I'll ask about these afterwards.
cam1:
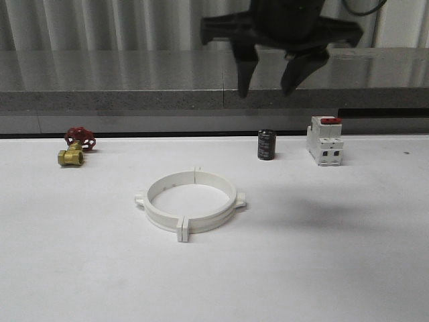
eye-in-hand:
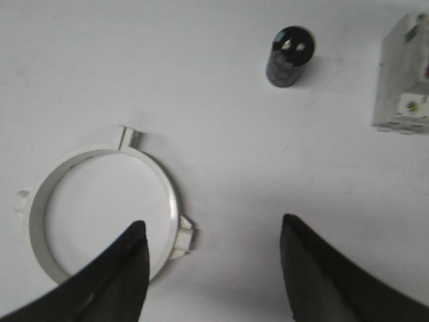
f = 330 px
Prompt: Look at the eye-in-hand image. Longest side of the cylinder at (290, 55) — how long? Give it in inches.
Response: about 2.0 inches

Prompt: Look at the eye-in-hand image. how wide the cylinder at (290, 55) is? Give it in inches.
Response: about 1.0 inches

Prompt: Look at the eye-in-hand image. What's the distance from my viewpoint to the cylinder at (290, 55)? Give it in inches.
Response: about 9.2 inches

